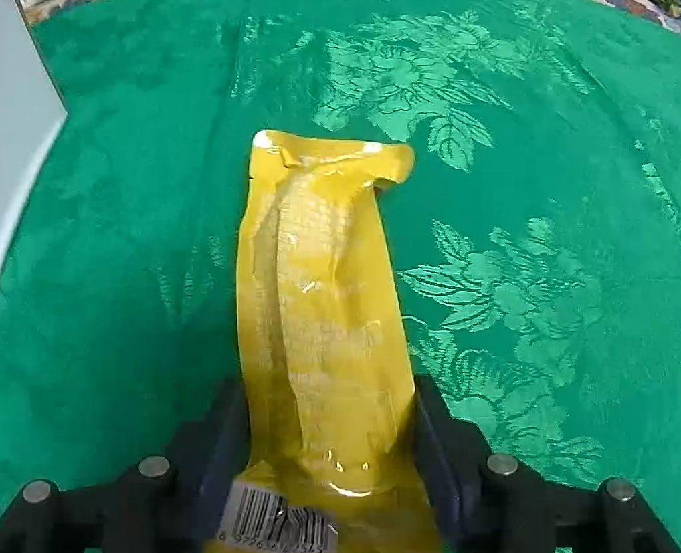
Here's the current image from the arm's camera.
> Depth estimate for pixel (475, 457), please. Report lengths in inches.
3.2in
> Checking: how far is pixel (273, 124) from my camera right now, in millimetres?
189mm
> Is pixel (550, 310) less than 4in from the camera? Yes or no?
no
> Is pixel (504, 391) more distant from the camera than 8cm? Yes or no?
yes
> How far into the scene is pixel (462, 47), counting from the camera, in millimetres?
234mm
